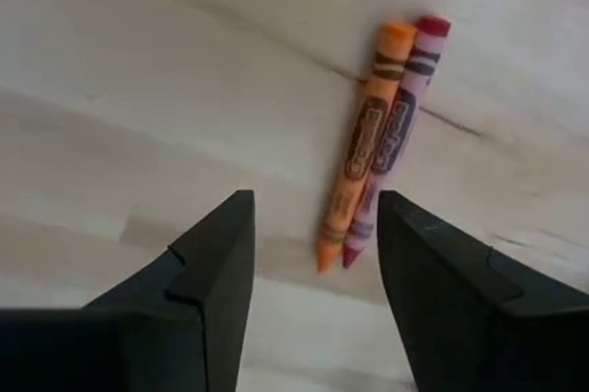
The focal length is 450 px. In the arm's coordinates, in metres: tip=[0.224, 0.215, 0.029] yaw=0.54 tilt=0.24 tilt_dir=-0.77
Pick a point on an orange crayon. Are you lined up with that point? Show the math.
Orange crayon: pixel (359, 157)
Spot straight below the gripper: (310, 133)
Gap right in the picture ~ 0.014 m
Gap up in the picture ~ -0.005 m
Picture right, in the arm's axes = (cos(yaw), sin(yaw)) = (cos(0.54), sin(0.54)) = (0.858, 0.514)
Picture up, in the arm's axes = (-sin(yaw), cos(yaw)) = (-0.514, 0.858)
Move = gap right * picture right + gap up * picture up = 0.014 * (0.858, 0.514) + (-0.005) * (-0.514, 0.858) = (0.015, 0.003) m
Goal = tip + move = (0.224, 0.215) + (0.015, 0.003) = (0.239, 0.218) m
Distance to move = sqrt(0.015**2 + 0.003**2) = 0.015 m
Lined up (within 0.02 m)? 0.015 < 0.02, so yes
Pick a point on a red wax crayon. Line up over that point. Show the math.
Red wax crayon: pixel (402, 121)
Spot straight below the gripper: (310, 133)
Gap right in the picture ~ 0.025 m
Gap up in the picture ~ 0.007 m
Picture right, in the arm's axes = (cos(yaw), sin(yaw)) = (cos(0.54), sin(0.54)) = (0.858, 0.514)
Picture up, in the arm's axes = (-sin(yaw), cos(yaw)) = (-0.514, 0.858)
Move = gap right * picture right + gap up * picture up = 0.025 * (0.858, 0.514) + 0.007 * (-0.514, 0.858) = (0.018, 0.019) m
Goal = tip + move = (0.224, 0.215) + (0.018, 0.019) = (0.242, 0.234) m
Distance to move = sqrt(0.018**2 + 0.019**2) = 0.026 m
Lined up before the move (within 0.02 m)? 0.026 >= 0.02, so no
